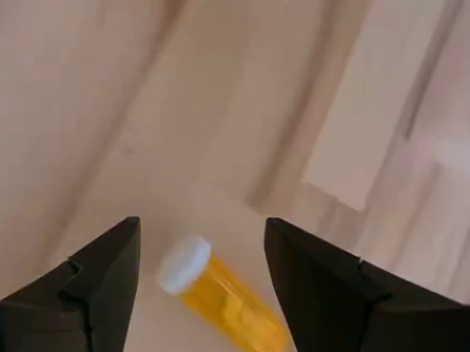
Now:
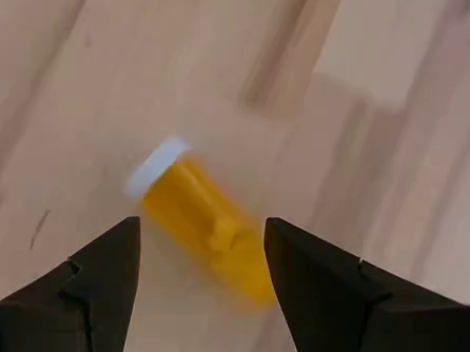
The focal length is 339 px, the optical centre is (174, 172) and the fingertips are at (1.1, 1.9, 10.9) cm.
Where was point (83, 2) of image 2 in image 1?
[129, 107]
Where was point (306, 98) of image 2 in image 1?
[294, 201]
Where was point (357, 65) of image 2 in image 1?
[332, 175]
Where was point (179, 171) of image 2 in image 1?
[212, 275]
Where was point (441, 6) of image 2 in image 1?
[392, 131]
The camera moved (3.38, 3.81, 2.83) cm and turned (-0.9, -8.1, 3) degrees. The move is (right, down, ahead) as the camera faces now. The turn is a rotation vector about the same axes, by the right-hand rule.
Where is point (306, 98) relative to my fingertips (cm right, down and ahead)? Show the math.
Match in image 1: (294, 201)
Lens distortion: small
Corrected for the turn = (294, 201) rotated by (0.9, 8.1, -3) degrees = (352, 189)
Disparity in y = 189 - 98 = 91 px
Pixels from centre = 189 - 172 = 17 px
Depth = (focal length · move down - pixels from centre · move ahead) / disparity = (339 · 3.81 - 17 · 2.83) / 91 = (1291.59 - 48.11) / 91 = 1243.48 / 91 = 13.7 cm
Right of the camera = (x - centre x) · depth / focal length = (306 - 174) · 13.7 / 339 = 5.3 cm
Down from the camera = (y - centre y) · depth / focal length = (98 - 172) · 13.7 / 339 = -3.0 cm
Offset = (right, down, depth) - fingertips = (5.3, -3.0, 13.7) - (1.1, 1.9, 10.9) = (4.2, -4.9, 2.8) cm
Between the fingers? no
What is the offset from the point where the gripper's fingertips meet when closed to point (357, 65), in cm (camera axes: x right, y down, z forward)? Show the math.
Match in image 1: (332, 175)
Lens distortion: small
Corrected for the turn = (332, 175) rotated by (0.9, 8.1, -3) degrees = (395, 159)
Disparity in y = 159 - 65 = 94 px
Pixels from centre = 159 - 172 = -13 px
Depth = (focal length · move down - pixels from centre · move ahead) / disparity = (339 · 3.81 - (-13) · 2.83) / 94 = (1291.59 - (-36.79)) / 94 = 1328.38 / 94 = 14.1 cm
Right of the camera = (x - centre x) · depth / focal length = (357 - 174) · 14.1 / 339 = 7.6 cm
Down from the camera = (y - centre y) · depth / focal length = (65 - 172) · 14.1 / 339 = -4.5 cm
Offset = (right, down, depth) - fingertips = (7.6, -4.5, 14.1) - (1.1, 1.9, 10.9) = (6.5, -6.4, 3.2) cm
Between the fingers? no
